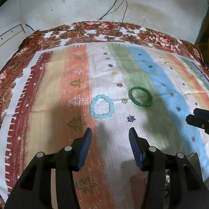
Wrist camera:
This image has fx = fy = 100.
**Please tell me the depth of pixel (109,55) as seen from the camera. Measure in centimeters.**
41.3 cm

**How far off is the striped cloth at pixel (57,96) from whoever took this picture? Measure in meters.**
0.263 m

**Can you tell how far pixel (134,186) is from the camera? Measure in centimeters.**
14.3 cm

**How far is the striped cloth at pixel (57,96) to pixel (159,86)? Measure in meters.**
0.351 m

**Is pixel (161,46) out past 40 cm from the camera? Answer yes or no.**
Yes

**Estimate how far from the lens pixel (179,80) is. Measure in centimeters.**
36.6 cm

